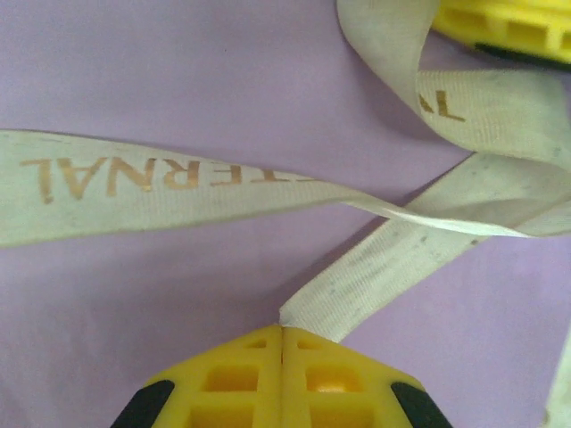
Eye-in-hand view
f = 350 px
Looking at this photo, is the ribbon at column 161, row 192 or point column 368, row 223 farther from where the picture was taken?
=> Point column 368, row 223 is deeper.
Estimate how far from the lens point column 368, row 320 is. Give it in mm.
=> Close to 110 mm.
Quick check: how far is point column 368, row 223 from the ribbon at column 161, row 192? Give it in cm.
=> 6.6 cm or so.
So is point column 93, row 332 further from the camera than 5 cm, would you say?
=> yes
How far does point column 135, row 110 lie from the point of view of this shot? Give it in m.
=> It's about 0.099 m away.
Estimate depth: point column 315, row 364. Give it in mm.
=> Estimated at 71 mm.
